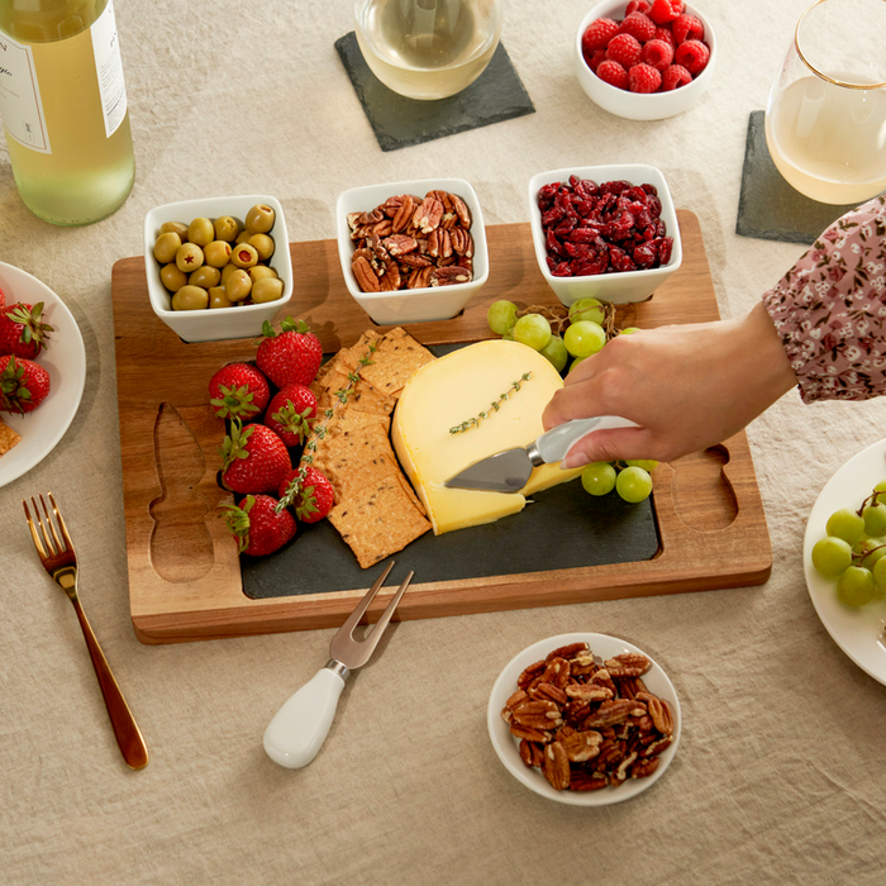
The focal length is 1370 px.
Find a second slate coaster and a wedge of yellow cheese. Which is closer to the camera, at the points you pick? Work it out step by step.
Second slate coaster: pixel (442, 112), depth ≈ 91.5 cm
Wedge of yellow cheese: pixel (492, 433), depth ≈ 77.4 cm
Depths: 77.4 < 91.5
Closer to the camera: wedge of yellow cheese
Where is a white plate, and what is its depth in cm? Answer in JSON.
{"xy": [534, 775], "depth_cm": 70.4}
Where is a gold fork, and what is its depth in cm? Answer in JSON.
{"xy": [67, 581], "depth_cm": 76.3}
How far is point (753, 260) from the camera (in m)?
0.880
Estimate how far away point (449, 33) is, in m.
0.852
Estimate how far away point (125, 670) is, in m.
0.752
